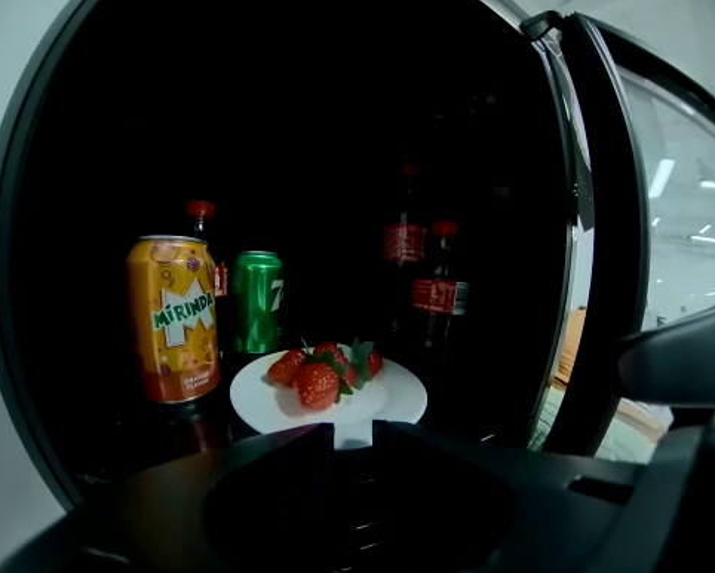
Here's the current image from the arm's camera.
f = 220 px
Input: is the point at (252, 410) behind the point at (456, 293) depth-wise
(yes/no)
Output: no
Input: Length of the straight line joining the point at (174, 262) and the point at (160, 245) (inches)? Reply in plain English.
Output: It's about 0.5 inches.
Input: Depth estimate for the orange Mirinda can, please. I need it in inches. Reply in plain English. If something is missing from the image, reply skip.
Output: Close to 4.4 inches.
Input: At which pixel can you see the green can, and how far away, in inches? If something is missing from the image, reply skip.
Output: (258, 303), 8.8 inches
